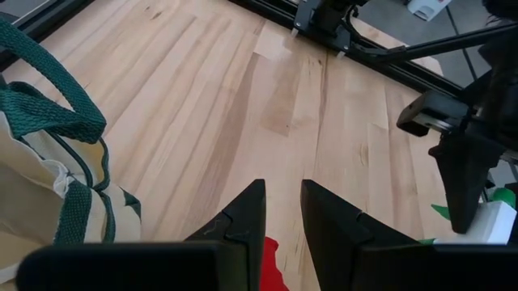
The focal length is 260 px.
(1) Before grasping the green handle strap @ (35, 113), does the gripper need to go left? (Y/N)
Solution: Y
